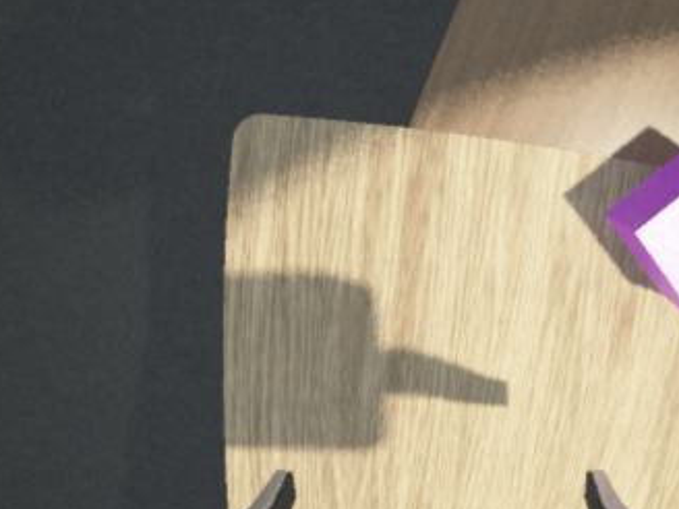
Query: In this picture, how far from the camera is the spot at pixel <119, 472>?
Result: Looks like 46.5 in.
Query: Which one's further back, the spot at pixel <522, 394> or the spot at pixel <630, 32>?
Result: Farther: the spot at pixel <522, 394>
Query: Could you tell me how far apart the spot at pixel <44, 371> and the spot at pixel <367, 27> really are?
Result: About 35.5 in, straight-line.
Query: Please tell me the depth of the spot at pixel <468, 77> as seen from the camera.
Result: Approximately 7.9 in.
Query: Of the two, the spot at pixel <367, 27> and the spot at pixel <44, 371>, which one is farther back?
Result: Looks like the spot at pixel <44, 371>.
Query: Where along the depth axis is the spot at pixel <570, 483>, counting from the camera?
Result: I'd estimate 8.8 in.
